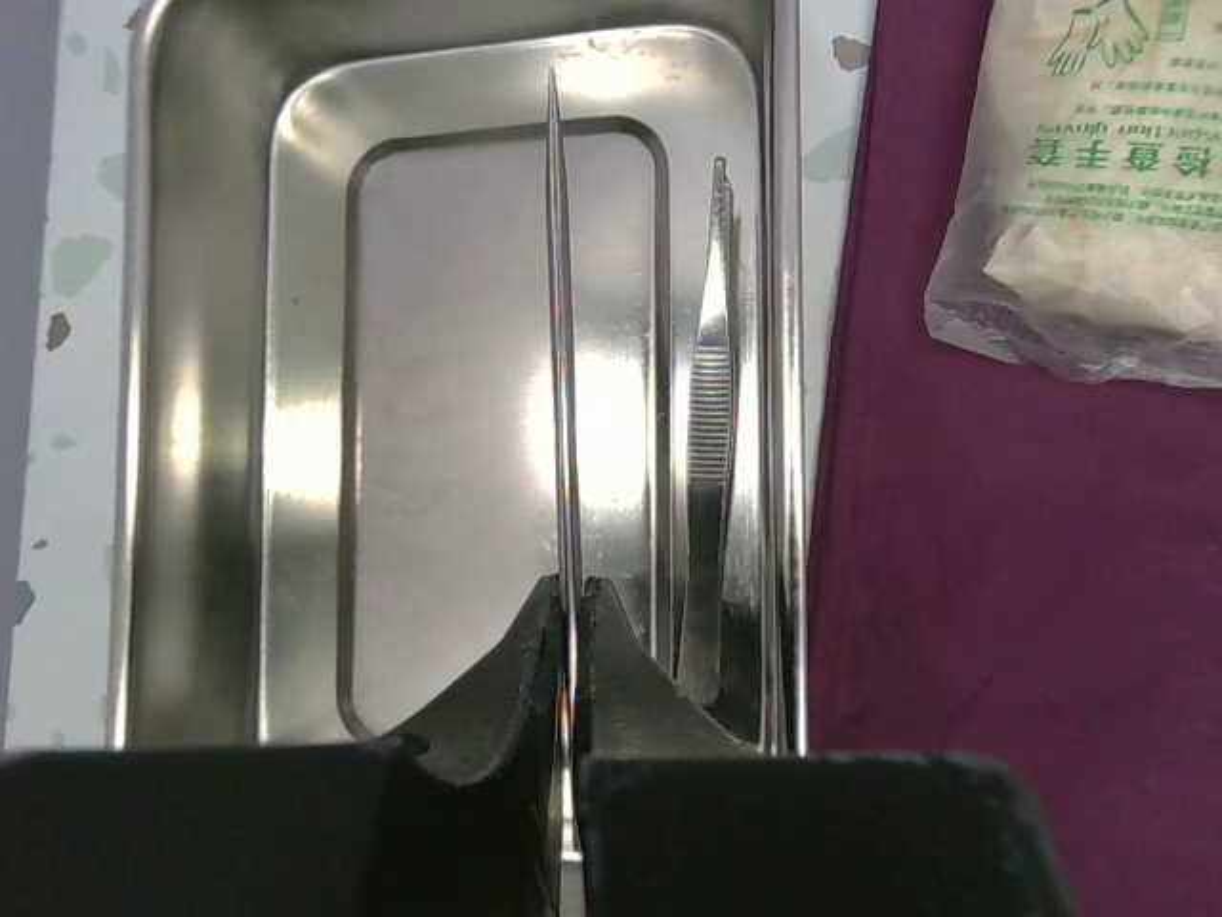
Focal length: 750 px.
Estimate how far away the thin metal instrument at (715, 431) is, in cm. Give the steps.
Physical size: about 1.2 cm
Opposite edges: (688, 430), (733, 432)
Apparent size = sqrt((733 - 688)^2 + (432 - 430)^2) = 45 px
Distance = focal length * physical size / apparent size = 750 * 1.2 / 45 = 20.0 cm
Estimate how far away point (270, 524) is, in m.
0.215
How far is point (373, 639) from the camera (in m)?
0.208
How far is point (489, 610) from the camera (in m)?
0.202
